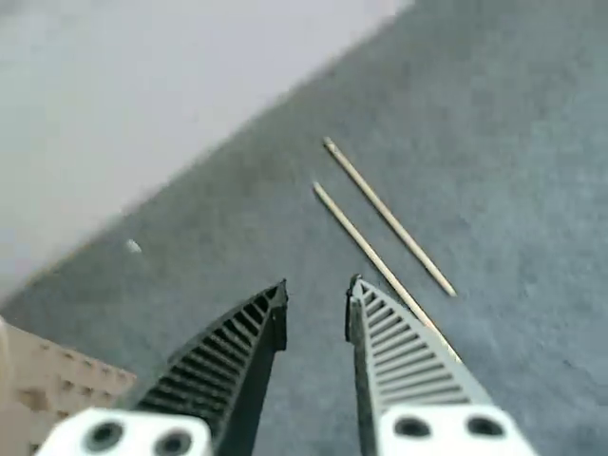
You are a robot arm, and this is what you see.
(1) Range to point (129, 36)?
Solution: 38.2 cm
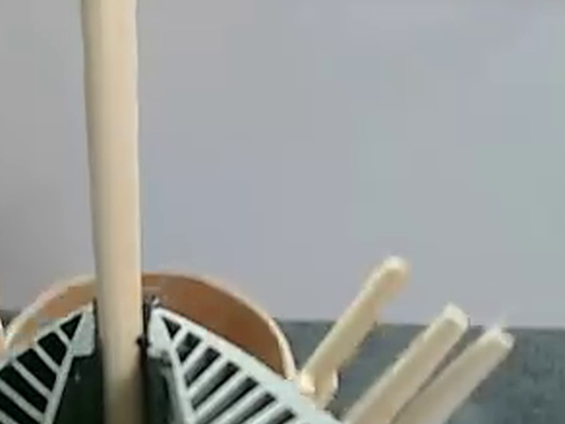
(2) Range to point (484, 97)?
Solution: 48.3 cm
